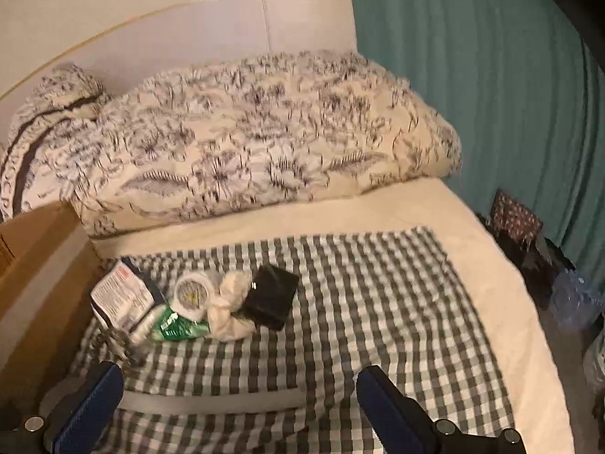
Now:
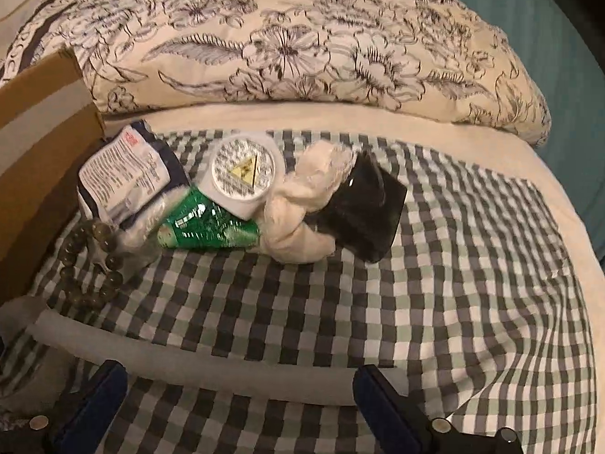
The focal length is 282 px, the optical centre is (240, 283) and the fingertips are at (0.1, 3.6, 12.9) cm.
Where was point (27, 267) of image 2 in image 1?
[66, 359]
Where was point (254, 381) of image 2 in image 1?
[215, 406]
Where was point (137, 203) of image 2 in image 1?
[136, 316]
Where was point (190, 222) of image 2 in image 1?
[169, 326]
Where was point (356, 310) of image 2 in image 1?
[270, 360]
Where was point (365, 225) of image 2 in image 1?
[270, 309]
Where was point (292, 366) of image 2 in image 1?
[234, 395]
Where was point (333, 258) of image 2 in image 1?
[255, 332]
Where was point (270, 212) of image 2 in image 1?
[210, 316]
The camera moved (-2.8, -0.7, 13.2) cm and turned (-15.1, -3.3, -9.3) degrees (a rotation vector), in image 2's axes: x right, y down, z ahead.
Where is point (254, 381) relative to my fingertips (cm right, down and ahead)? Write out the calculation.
Match in image 1: (215, 406)
Lens distortion: too large to triangulate
Depth by eye ~ 13.4 cm
Right of the camera ~ 0.7 cm
Down from the camera ~ 4.9 cm
From the fingertips = (right, down, depth) - fingertips = (0.7, 4.9, 13.4) - (0.1, 3.6, 12.9) = (0.6, 1.3, 0.5) cm
Would the fingertips close on that exact spot? maybe
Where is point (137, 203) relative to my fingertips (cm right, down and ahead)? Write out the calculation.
Match in image 1: (136, 316)
Lens distortion: too large to triangulate
Depth by eye ~ 17.5 cm
Right of the camera ~ -7.0 cm
Down from the camera ~ -5.4 cm
From the fingertips = (right, down, depth) - fingertips = (-7.0, -5.4, 17.5) - (0.1, 3.6, 12.9) = (-7.1, -9.0, 4.6) cm
Would the fingertips close on that exact spot? no
